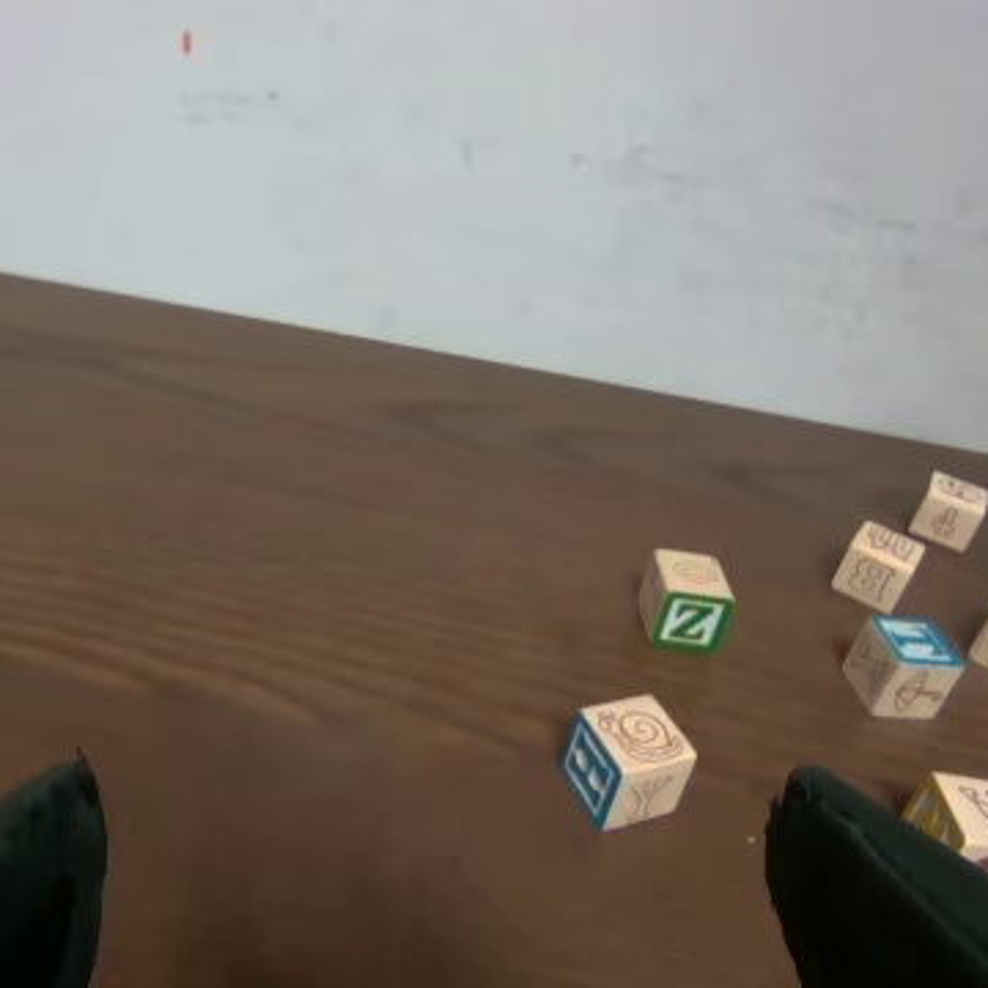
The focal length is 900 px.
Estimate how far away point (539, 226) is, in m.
0.554
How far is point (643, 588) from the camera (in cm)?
39.5
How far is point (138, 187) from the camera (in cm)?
55.9
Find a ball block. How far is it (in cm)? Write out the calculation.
Position in the image: (882, 561)
Edges: (861, 599), (894, 533)
Size in the image = √((894 - 861)² + (599 - 533)²) = 74 px
Actual size ≈ 3.5 cm
Distance from the camera = focal length · actual size / size in the image = 900 · 3.5 / 74 = 42.6 cm
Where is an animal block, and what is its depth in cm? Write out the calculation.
Position in the image: (687, 591)
Edges: (639, 594), (734, 609)
Size in the image = √((734 - 639)² + (609 - 594)²) = 96 px
Actual size ≈ 3.9 cm
Distance from the camera = focal length · actual size / size in the image = 900 · 3.9 / 96 = 36.6 cm
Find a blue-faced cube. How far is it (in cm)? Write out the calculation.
Position in the image: (907, 662)
Edges: (902, 618), (902, 717)
Size in the image = 717 - 618 = 99 px
Actual size ≈ 4.0 cm
Distance from the camera = focal length · actual size / size in the image = 900 · 4.0 / 99 = 36.4 cm
